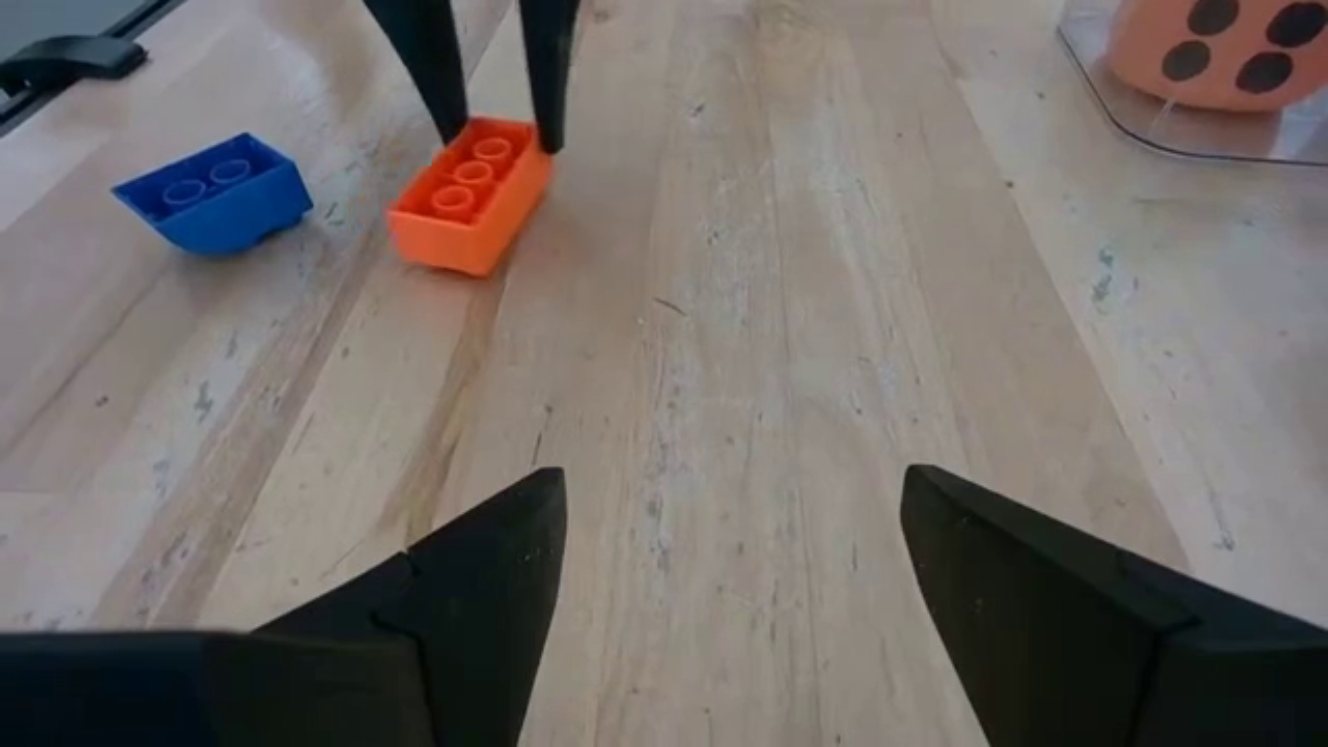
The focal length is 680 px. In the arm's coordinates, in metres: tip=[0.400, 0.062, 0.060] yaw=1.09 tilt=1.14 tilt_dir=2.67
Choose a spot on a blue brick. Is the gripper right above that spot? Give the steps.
Blue brick: pixel (210, 191)
Spot straight below the gripper: (718, 644)
Error right in the image ~ -0.162 m
Error up in the image ~ 0.136 m
Image right, in the arm's axes = (cos(yaw), sin(yaw)) = (cos(1.09), sin(1.09)) = (0.462, 0.887)
Image up, in the arm's axes = (-sin(yaw), cos(yaw)) = (-0.887, 0.462)
Move = error right * image right + error up * image up = -0.162 * (0.462, 0.887) + 0.136 * (-0.887, 0.462) = (-0.195, -0.081) m
New position = tip + move = (0.400, 0.062) + (-0.195, -0.081) = (0.205, -0.019) m
Distance to move = sqrt((-0.195)**2 + (-0.081)**2) = 0.211 m
Lined up (within 0.02 m)? 0.211 >= 0.02, so no
